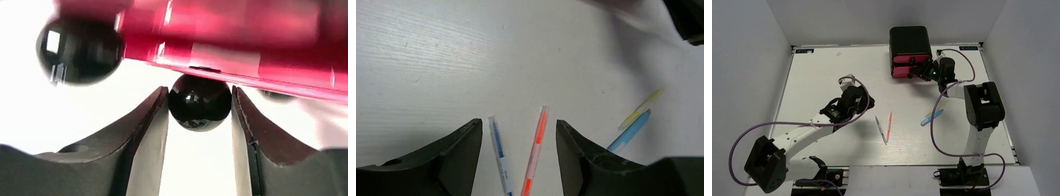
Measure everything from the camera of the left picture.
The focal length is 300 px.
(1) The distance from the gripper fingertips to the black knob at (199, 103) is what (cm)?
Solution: 1.6
